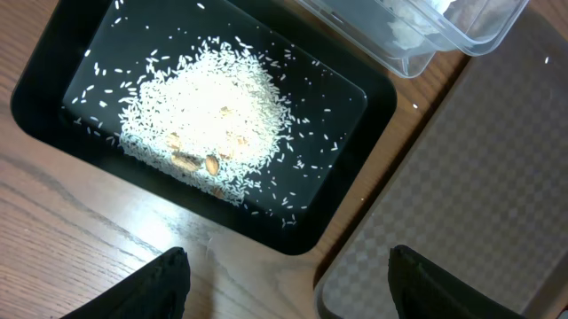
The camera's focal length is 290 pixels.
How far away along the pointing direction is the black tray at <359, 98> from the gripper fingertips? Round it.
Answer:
approx. 0.22 meters
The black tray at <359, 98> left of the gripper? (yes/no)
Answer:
no
